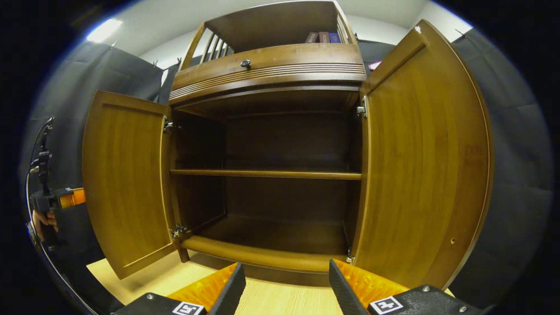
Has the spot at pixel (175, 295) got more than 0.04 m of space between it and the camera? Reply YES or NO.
YES
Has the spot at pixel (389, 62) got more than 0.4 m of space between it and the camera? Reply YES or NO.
NO
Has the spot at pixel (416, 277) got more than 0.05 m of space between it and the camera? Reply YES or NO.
YES
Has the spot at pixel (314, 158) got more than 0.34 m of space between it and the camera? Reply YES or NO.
YES
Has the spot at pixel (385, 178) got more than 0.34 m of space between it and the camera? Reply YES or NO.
NO
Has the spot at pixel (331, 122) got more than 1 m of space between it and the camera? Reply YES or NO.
NO
